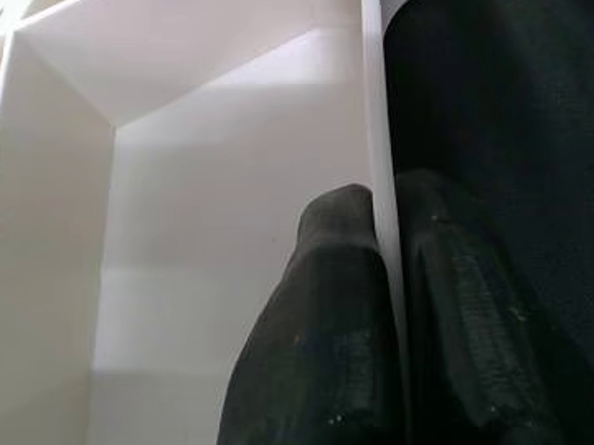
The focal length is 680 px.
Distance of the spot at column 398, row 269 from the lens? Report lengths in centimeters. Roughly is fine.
about 7 cm
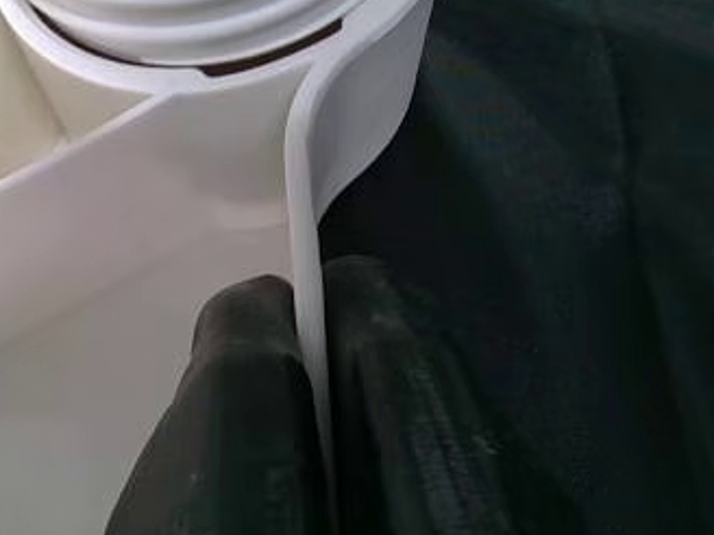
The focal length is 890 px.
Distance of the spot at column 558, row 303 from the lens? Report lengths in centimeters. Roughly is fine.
about 12 cm
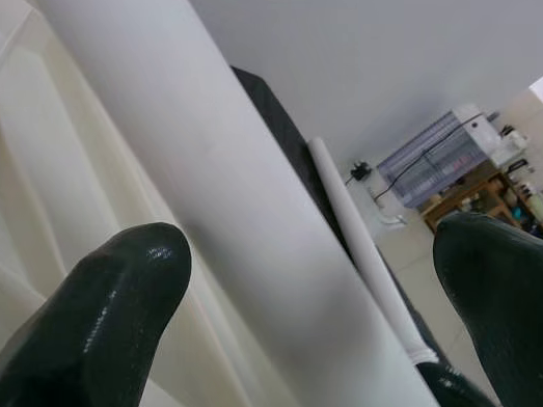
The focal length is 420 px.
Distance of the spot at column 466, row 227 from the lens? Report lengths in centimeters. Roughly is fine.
about 9 cm
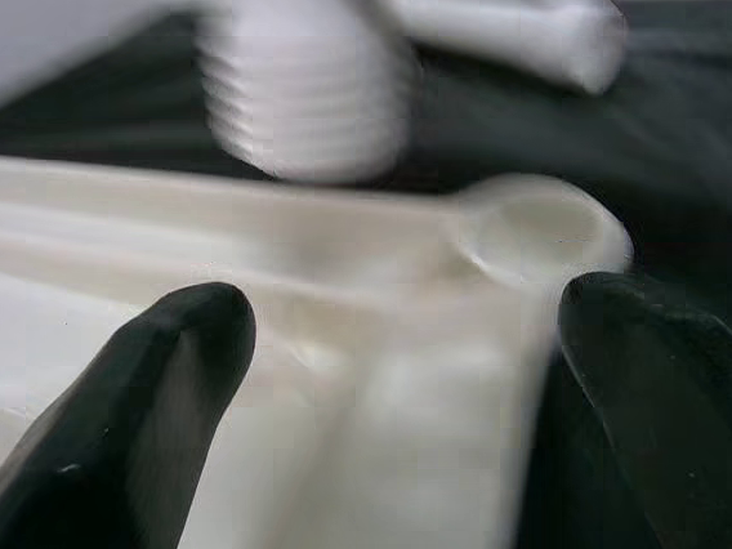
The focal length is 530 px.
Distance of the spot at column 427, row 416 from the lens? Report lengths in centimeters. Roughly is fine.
about 14 cm
